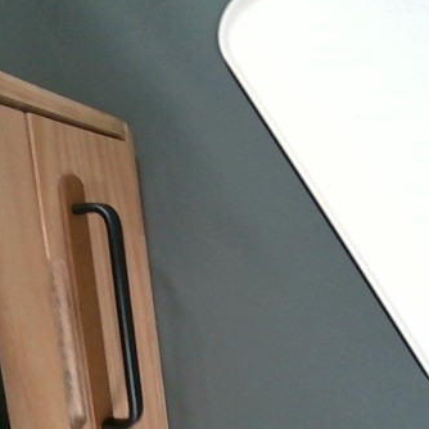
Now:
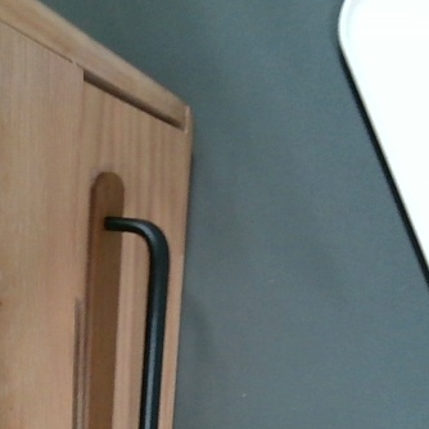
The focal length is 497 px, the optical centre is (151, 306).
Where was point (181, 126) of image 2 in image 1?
[122, 138]
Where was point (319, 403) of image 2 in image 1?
[267, 328]
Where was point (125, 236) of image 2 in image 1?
[90, 218]
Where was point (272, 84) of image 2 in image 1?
[184, 94]
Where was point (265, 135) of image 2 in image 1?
[186, 133]
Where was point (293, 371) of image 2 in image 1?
[243, 307]
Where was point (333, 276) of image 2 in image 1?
[256, 228]
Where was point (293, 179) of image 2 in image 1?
[213, 161]
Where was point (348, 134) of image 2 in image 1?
[245, 120]
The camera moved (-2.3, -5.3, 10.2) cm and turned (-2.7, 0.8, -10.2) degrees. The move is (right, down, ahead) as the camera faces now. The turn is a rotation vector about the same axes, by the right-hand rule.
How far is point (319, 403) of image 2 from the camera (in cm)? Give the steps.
Match in image 1: (267, 328)
Lens distortion: small
Without the rotation = (267, 328) rotated by (2.7, -0.8, 10.2) degrees = (256, 324)
Shift in y = 324 - 403 = -79 px
Pixels from centre = 324 - 306 = 18 px
Depth = (focal length × move down - pixels from centre × move ahead) / shift = (497 × (-5.3) - 18 × 10.2) / (-79) = (-2634.1 - 183.6) / (-79) = -2817.7 / (-79) = 35.7 cm
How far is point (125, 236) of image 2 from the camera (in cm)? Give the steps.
Match in image 1: (90, 218)
Lens distortion: small
Without the rotation = (90, 218) rotated by (2.7, -0.8, 10.2) degrees = (101, 183)
Shift in y = 183 - 236 = -53 px
Pixels from centre = 183 - 306 = -123 px
Depth = (focal length × move down - pixels from centre × move ahead) / shift = (497 × (-5.3) - (-123) × 10.2) / (-53) = (-2634.1 - (-1254.6)) / (-53) = -1379.5 / (-53) = 26.0 cm
